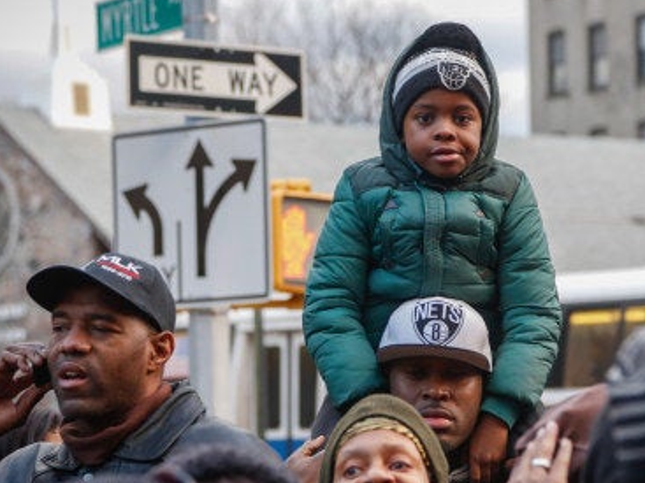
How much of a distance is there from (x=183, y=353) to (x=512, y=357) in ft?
59.0

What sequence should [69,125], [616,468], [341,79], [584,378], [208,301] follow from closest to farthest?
1. [616,468]
2. [208,301]
3. [584,378]
4. [69,125]
5. [341,79]

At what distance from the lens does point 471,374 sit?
5.14 m

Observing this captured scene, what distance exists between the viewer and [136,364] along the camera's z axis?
504 cm

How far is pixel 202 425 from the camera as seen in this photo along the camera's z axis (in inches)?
195

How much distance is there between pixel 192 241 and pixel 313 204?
225cm

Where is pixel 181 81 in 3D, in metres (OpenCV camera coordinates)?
(-0.64, -0.73, 9.80)

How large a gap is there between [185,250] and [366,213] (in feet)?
14.5

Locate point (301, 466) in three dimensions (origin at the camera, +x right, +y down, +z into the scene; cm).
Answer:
(-5, 51, 490)

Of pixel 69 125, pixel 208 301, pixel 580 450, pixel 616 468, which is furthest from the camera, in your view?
pixel 69 125

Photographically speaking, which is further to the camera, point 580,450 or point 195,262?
point 195,262

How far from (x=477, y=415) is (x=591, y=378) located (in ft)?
54.6

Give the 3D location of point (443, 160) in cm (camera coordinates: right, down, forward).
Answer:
(30, -20, 527)

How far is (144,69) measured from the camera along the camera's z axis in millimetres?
9756

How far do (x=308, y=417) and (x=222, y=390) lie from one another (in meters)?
13.9

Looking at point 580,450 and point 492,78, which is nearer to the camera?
point 580,450

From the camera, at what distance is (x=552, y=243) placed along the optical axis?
34805 millimetres

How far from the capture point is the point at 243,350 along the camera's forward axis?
24.9 m

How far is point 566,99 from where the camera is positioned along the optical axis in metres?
62.3

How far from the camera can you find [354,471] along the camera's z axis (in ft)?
15.2

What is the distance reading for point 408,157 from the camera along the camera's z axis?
17.6 ft

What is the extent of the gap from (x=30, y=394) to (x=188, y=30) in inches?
216

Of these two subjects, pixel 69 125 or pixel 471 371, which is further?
pixel 69 125
